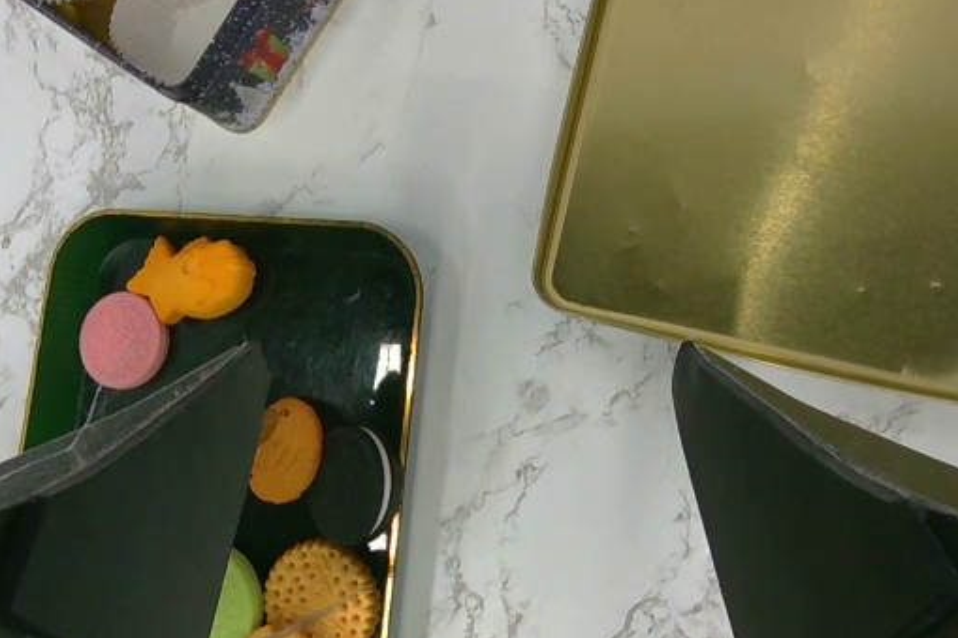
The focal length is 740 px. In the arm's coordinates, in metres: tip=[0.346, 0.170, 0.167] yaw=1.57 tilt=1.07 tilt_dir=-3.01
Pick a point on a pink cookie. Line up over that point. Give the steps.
Pink cookie: at (125, 337)
Spot straight below the gripper: (563, 386)
Offset right in the image ~ -0.198 m
Offset up in the image ~ 0.025 m
Image right, in the arm's axes = (cos(yaw), sin(yaw)) = (cos(1.57), sin(1.57)) = (0.001, 1.000)
Image up, in the arm's axes = (-sin(yaw), cos(yaw)) = (-1.000, 0.001)
Move = offset right * image right + offset up * image up = -0.198 * (0.001, 1.000) + 0.025 * (-1.000, 0.001) = (-0.025, -0.198) m
Target = tip + move = (0.346, 0.170) + (-0.025, -0.198) = (0.321, -0.028) m
Distance to move = sqrt((-0.025)**2 + (-0.198)**2) = 0.200 m
Already lined up (within 0.02 m)? 0.200 >= 0.02, so no
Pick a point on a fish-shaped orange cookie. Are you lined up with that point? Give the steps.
Fish-shaped orange cookie: at (204, 281)
Spot straight below the gripper: (563, 386)
Offset right in the image ~ -0.151 m
Offset up in the image ~ 0.047 m
Image right, in the arm's axes = (cos(yaw), sin(yaw)) = (cos(1.57), sin(1.57)) = (0.001, 1.000)
Image up, in the arm's axes = (-sin(yaw), cos(yaw)) = (-1.000, 0.001)
Move = offset right * image right + offset up * image up = -0.151 * (0.001, 1.000) + 0.047 * (-1.000, 0.001) = (-0.047, -0.151) m
Target = tip + move = (0.346, 0.170) + (-0.047, -0.151) = (0.299, 0.019) m
Distance to move = sqrt((-0.047)**2 + (-0.151)**2) = 0.158 m
Lined up (within 0.02 m)? 0.158 >= 0.02, so no
